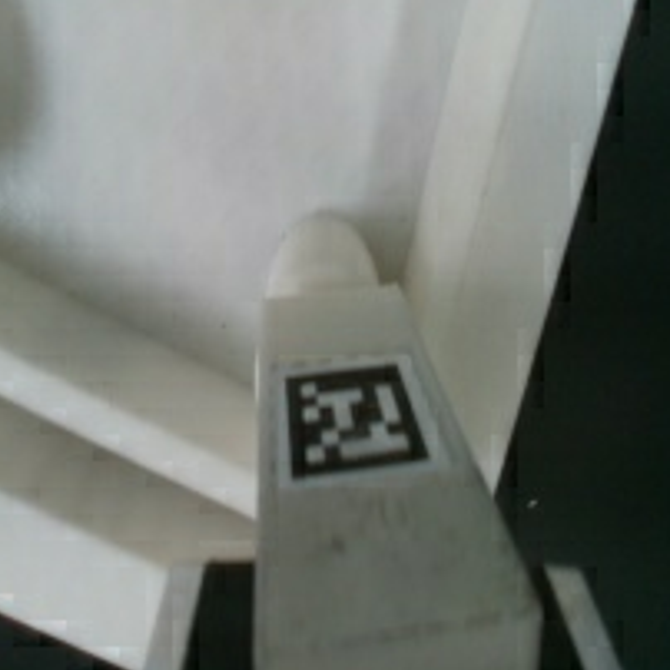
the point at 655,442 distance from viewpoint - 16.5 centimeters
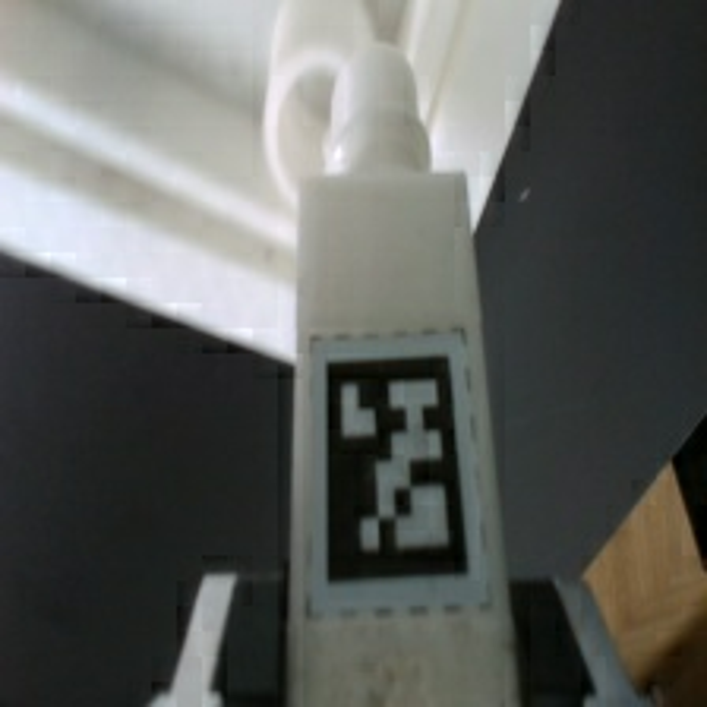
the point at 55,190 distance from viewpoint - 14.7 centimeters
